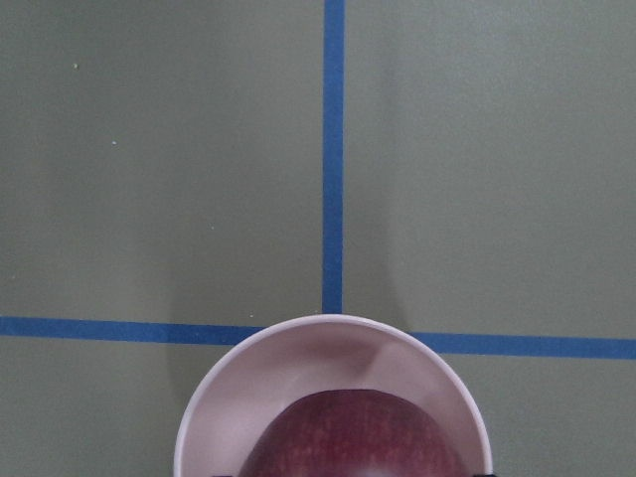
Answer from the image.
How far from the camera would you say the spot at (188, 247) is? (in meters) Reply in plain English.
The estimated depth of the spot at (188, 247) from the camera is 0.233 m.
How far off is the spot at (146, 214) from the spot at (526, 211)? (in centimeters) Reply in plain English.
From the spot at (526, 211) to the spot at (146, 214) it is 18.9 cm.
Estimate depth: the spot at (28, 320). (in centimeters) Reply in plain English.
Along the camera's viewing axis, the spot at (28, 320) is 23.6 cm out.
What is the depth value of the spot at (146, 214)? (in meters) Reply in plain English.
The range from the camera to the spot at (146, 214) is 0.234 m.
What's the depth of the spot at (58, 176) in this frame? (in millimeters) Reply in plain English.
The distance between the lens and the spot at (58, 176) is 235 mm.
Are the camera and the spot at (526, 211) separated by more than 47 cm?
No.
